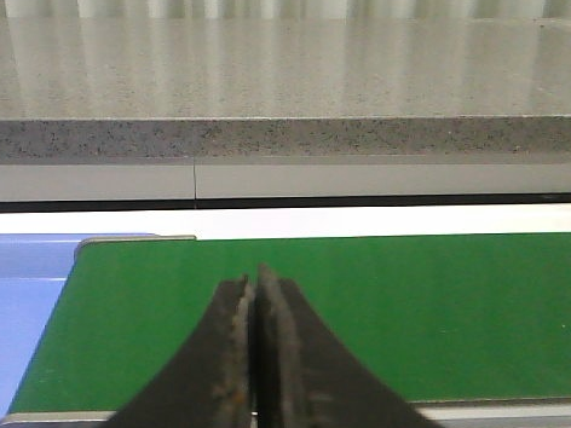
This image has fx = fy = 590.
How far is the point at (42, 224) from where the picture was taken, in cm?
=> 55.3 cm.
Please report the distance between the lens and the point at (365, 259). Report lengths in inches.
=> 15.0 in.
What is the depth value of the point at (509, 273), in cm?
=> 36.9 cm.
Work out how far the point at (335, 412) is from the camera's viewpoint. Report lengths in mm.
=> 72 mm.
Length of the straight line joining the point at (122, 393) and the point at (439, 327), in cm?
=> 16.5 cm.
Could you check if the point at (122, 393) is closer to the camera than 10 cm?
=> No.
